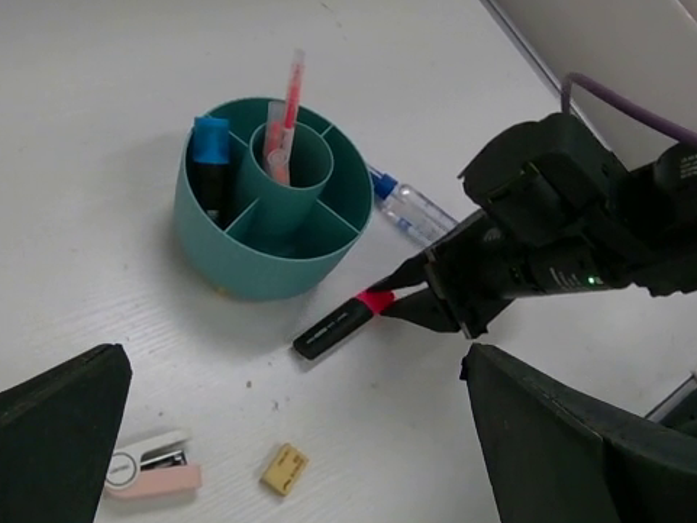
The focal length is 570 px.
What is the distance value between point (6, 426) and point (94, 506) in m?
0.04

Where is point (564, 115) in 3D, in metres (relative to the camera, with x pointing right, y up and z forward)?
(0.123, 0.084, 0.336)

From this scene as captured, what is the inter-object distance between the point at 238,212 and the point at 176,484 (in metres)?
0.20

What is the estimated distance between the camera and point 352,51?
670 mm

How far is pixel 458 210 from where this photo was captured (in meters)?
0.61

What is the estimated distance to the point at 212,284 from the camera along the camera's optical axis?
1.515 feet

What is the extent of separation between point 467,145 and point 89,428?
60.5cm

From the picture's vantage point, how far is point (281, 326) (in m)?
0.47

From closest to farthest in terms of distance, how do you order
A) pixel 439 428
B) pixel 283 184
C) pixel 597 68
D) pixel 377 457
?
1. pixel 283 184
2. pixel 377 457
3. pixel 439 428
4. pixel 597 68

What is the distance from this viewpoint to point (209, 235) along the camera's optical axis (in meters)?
0.39

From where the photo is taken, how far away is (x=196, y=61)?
57.1cm

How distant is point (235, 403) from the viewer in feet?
1.39

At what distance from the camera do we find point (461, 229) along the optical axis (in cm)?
43.3

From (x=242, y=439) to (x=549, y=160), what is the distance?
0.926 ft

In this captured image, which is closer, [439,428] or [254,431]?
[254,431]

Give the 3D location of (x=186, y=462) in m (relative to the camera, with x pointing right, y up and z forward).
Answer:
(-0.110, -0.137, 0.372)

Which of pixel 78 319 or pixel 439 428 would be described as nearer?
pixel 78 319

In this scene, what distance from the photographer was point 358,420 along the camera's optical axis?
17.92 inches

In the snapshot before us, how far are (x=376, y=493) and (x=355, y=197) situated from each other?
234 millimetres

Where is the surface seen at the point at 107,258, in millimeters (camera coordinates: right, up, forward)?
(-190, 2, 438)

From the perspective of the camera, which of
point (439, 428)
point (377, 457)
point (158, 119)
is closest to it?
point (377, 457)

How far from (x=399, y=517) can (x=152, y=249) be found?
289 mm

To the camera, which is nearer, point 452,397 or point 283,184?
point 283,184
